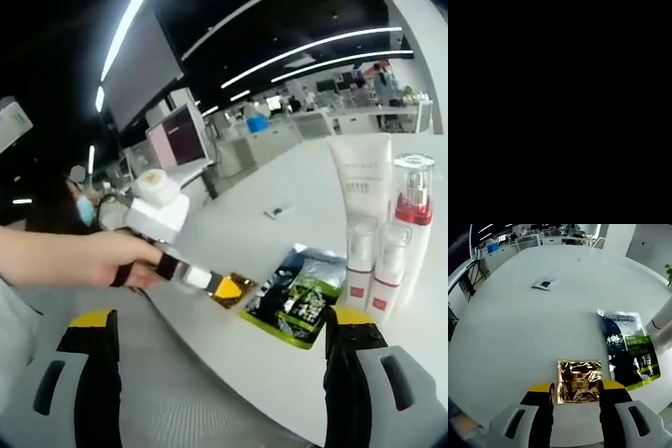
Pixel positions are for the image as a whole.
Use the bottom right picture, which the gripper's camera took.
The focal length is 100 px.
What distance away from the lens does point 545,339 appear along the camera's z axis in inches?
6.26

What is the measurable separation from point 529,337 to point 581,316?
0.099m

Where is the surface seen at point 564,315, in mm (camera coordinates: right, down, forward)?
(8, -38, 182)

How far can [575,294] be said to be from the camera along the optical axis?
21.4cm

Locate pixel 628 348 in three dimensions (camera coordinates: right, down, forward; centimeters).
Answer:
(11.8, 2.2, 14.0)

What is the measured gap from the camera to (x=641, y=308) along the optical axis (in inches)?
7.71

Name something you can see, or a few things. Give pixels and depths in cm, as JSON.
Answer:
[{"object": "dark green-and-black sachet", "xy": [629, 349], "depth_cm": 13.9}, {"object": "small white sachet", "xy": [544, 283], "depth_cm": 23.8}, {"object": "gold foil sachet", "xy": [579, 380], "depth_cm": 12.5}, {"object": "white round table", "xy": [517, 331], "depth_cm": 16.8}]

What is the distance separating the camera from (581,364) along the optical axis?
0.447 feet

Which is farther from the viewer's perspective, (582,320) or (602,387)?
(582,320)

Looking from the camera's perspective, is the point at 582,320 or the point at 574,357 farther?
the point at 582,320

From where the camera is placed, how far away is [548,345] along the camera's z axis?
0.154 metres

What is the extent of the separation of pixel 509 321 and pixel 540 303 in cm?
7.5

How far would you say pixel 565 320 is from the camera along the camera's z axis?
17.6 cm

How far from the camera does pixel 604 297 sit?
0.210m

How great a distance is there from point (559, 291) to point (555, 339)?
0.128m

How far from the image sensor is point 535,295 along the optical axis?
0.215 m

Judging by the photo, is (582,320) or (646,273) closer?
(582,320)

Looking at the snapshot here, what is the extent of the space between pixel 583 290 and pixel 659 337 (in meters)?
0.211
